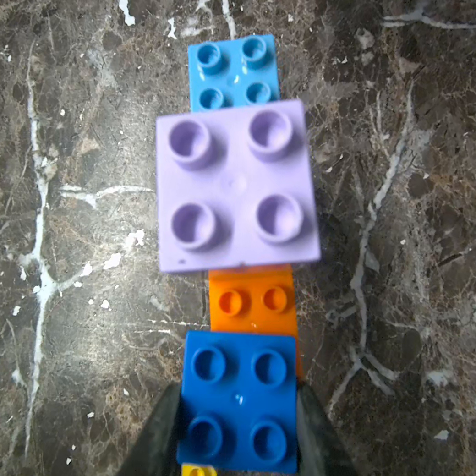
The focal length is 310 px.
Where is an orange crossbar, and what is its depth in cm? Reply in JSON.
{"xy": [250, 299], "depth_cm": 10.0}
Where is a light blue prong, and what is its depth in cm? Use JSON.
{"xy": [233, 68], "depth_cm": 10.8}
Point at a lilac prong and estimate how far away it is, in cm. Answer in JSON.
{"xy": [236, 182], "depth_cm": 6.1}
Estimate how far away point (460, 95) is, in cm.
22.0
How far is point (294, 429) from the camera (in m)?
0.080
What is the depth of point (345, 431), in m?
0.192
